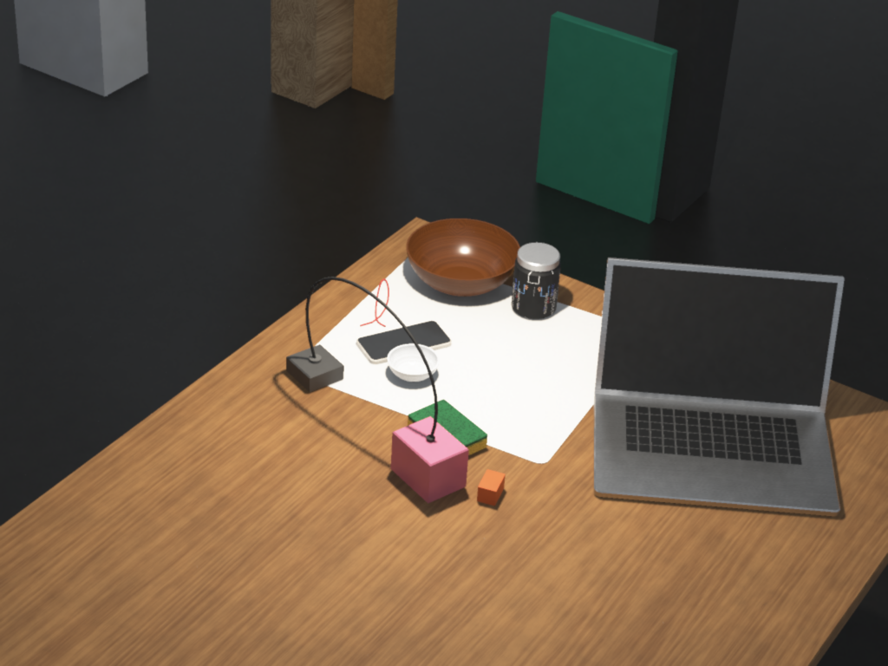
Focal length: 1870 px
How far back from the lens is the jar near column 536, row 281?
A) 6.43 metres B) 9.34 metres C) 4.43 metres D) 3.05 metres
D) 3.05 metres
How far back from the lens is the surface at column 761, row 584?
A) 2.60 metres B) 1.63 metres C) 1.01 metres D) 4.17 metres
A) 2.60 metres
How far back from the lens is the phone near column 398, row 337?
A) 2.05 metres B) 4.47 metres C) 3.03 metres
C) 3.03 metres
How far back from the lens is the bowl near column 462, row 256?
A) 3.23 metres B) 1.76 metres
A) 3.23 metres
